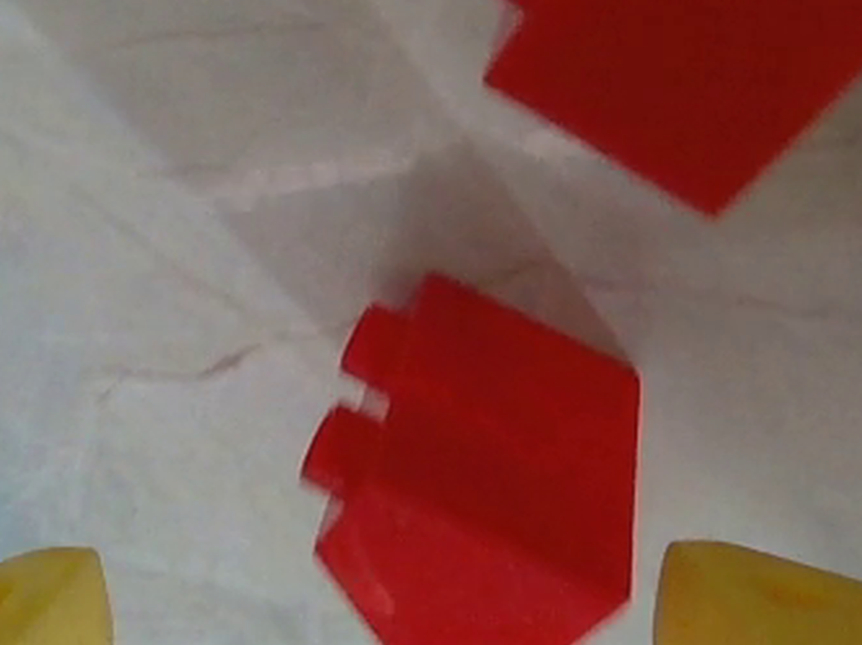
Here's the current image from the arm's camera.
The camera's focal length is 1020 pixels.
what's the side-to-side gap from the fingers to the small red brick
(in inches)
right 0.4

